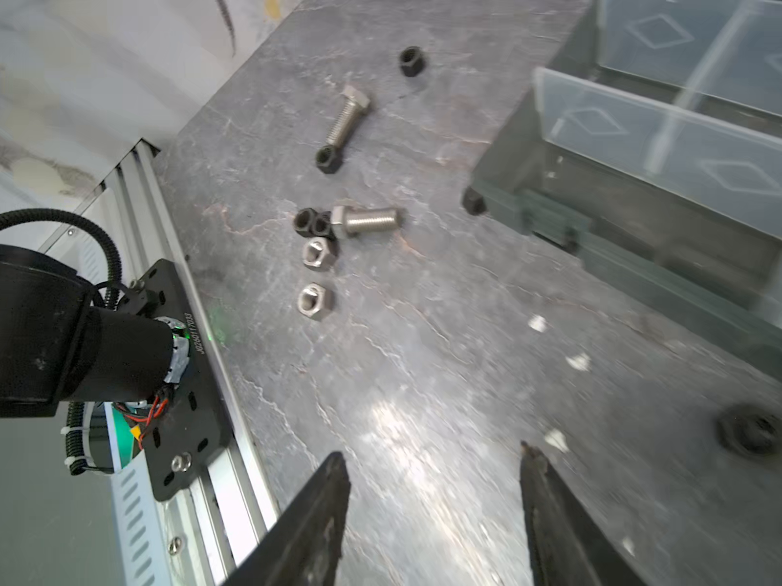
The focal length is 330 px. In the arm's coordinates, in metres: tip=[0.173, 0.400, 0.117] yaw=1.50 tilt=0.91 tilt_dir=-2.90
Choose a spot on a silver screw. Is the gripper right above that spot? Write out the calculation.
Silver screw: pixel (353, 222)
Spot straight below the gripper: (497, 446)
Error right in the picture ≈ -0.094 m
Error up in the picture ≈ 0.145 m
Picture right, in the arm's axes = (cos(yaw), sin(yaw)) = (cos(1.50), sin(1.50)) = (0.071, 0.997)
Picture up, in the arm's axes = (-sin(yaw), cos(yaw)) = (-0.997, 0.071)
Move = error right × picture right + error up × picture up = -0.094 × (0.071, 0.997) + 0.145 × (-0.997, 0.071) = (-0.151, -0.083) m
Target = tip + move = (0.173, 0.400) + (-0.151, -0.083) = (0.022, 0.317) m
Length of the move = √((-0.151)² + (-0.083)²) = 0.172 m
Lined up (within 0.02 m)? 0.172 ≥ 0.02, so no
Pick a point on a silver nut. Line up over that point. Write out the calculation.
Silver nut: pixel (320, 253)
Spot straight below the gripper: (497, 446)
Error right in the picture ≈ -0.136 m
Error up in the picture ≈ 0.136 m
Picture right, in the arm's axes = (cos(yaw), sin(yaw)) = (cos(1.50), sin(1.50)) = (0.071, 0.997)
Picture up, in the arm's axes = (-sin(yaw), cos(yaw)) = (-0.997, 0.071)
Move = error right × picture right + error up × picture up = -0.136 × (0.071, 0.997) + 0.136 × (-0.997, 0.071) = (-0.145, -0.126) m
Target = tip + move = (0.173, 0.400) + (-0.145, -0.126) = (0.028, 0.274) m
Length of the move = √((-0.145)² + (-0.126)²) = 0.192 m
Lined up to begin with (within 0.02 m)? 0.192 ≥ 0.02, so no
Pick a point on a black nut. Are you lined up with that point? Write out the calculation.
Black nut: pixel (411, 59)
Spot straight below the gripper: (497, 446)
Error right in the picture ≈ -0.051 m
Error up in the picture ≈ 0.297 m
Picture right, in the arm's axes = (cos(yaw), sin(yaw)) = (cos(1.50), sin(1.50)) = (0.071, 0.997)
Picture up, in the arm's axes = (-sin(yaw), cos(yaw)) = (-0.997, 0.071)
Move = error right × picture right + error up × picture up = -0.051 × (0.071, 0.997) + 0.297 × (-0.997, 0.071) = (-0.300, -0.030) m
Target = tip + move = (0.173, 0.400) + (-0.300, -0.030) = (-0.127, 0.370) m
Length of the move = √((-0.300)² + (-0.030)²) = 0.301 m
Lined up (within 0.02 m)? 0.301 ≥ 0.02, so no
